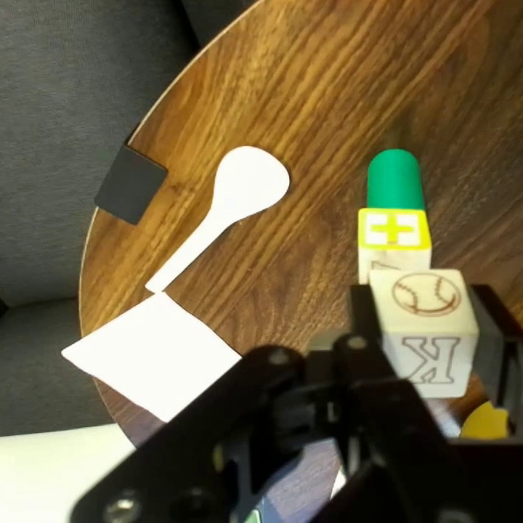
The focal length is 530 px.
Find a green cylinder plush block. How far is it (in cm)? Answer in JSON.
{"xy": [396, 193], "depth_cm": 25.3}
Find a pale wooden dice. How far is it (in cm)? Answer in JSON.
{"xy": [428, 324], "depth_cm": 15.4}
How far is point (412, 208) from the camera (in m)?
0.24
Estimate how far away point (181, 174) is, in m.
0.30
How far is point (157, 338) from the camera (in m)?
0.40
